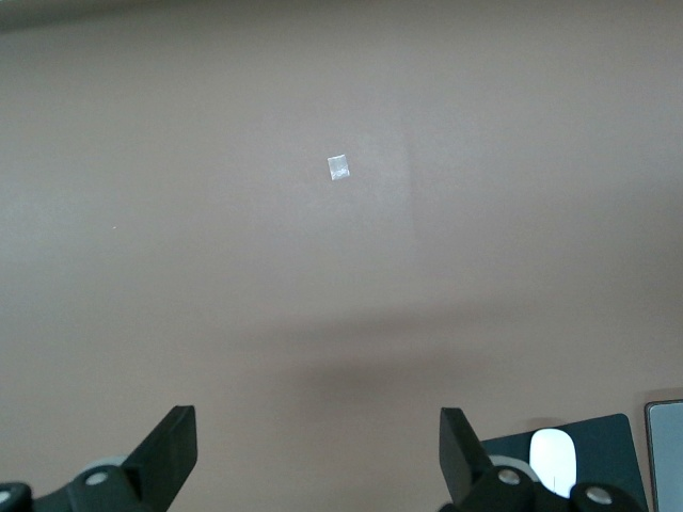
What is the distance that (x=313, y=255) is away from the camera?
0.562 meters

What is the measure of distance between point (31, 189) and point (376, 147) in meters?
0.490

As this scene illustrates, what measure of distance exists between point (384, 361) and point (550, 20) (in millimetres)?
486

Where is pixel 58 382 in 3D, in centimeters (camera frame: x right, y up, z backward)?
(-42.3, -18.0, -60.5)

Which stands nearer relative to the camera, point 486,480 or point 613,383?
point 486,480

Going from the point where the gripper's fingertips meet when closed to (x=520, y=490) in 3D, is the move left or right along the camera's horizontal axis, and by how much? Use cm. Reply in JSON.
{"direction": "right", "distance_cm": 5.3}

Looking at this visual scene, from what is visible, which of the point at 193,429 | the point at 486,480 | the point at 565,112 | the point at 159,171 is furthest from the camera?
the point at 159,171

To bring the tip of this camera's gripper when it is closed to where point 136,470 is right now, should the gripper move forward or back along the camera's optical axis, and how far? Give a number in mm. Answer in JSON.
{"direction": "back", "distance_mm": 51}

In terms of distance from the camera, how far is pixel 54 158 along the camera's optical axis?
0.575 metres

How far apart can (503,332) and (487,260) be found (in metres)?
0.099

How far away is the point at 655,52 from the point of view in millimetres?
508

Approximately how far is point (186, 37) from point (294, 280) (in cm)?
35.4

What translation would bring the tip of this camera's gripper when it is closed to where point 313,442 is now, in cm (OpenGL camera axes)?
(-3.4, -19.5, -42.0)

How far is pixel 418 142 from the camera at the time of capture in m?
0.539

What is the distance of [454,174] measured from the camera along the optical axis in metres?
0.539

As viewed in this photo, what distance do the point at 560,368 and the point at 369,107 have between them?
0.430 meters

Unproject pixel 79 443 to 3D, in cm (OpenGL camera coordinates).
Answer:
(-39.5, -27.2, -61.1)

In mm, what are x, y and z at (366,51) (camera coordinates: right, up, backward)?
(28, 271, -533)

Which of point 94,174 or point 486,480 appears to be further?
point 94,174

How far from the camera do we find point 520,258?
1.780 feet

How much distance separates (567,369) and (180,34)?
684 millimetres

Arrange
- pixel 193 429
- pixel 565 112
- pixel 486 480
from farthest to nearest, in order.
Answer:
pixel 565 112 > pixel 193 429 > pixel 486 480

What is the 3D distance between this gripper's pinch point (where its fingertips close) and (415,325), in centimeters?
41.0

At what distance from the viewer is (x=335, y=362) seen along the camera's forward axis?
1.876ft

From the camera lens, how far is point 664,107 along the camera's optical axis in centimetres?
51.3

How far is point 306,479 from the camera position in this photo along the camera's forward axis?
59.0cm

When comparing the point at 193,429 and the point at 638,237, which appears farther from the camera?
the point at 638,237
